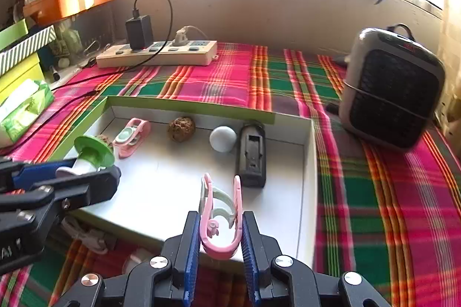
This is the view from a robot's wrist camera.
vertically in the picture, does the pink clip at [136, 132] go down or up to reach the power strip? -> up
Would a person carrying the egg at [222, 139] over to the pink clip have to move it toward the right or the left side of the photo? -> left
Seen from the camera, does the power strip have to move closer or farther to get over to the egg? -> closer
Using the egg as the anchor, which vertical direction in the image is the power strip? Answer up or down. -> up
